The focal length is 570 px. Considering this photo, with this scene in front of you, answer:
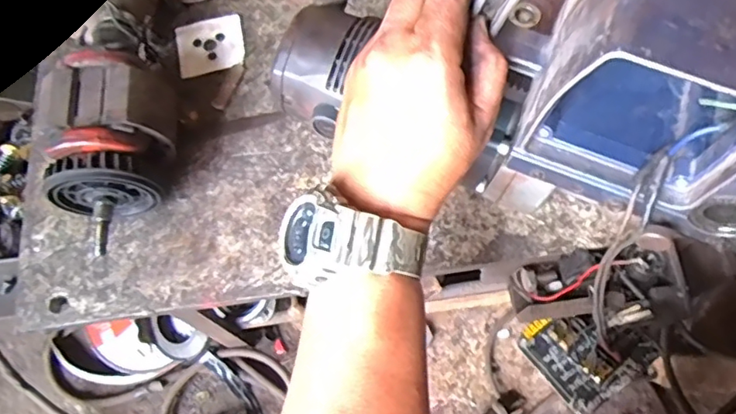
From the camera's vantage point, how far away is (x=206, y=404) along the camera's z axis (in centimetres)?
67.3

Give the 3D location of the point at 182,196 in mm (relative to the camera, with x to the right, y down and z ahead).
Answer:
(-147, -8, 451)

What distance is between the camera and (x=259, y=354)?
0.675 m

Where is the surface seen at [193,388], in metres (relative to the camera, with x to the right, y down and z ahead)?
(-0.208, 0.216, 0.677)

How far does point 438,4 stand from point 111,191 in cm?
26.2

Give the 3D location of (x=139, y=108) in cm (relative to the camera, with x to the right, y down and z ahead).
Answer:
(-16.0, -6.9, 39.7)

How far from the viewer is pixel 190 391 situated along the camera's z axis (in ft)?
2.216

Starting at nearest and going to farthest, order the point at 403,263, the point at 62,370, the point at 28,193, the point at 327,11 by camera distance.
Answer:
the point at 403,263
the point at 327,11
the point at 28,193
the point at 62,370

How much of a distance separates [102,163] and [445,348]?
453mm

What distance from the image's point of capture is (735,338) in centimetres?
66.3

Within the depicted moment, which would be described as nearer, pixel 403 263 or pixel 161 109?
pixel 403 263

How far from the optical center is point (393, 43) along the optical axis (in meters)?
0.284

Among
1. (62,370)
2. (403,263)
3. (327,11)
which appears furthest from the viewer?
(62,370)

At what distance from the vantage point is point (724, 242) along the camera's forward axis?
0.334 meters

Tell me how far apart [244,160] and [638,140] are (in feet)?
0.950

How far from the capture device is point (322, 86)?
383 millimetres

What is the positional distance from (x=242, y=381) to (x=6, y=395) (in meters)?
0.285

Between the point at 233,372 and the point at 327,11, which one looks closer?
the point at 327,11

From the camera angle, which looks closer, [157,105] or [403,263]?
[403,263]

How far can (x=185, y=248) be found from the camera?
1.425 ft

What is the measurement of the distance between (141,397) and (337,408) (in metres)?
0.503

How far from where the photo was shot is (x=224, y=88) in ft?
1.585

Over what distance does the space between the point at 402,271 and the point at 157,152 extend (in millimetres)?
235
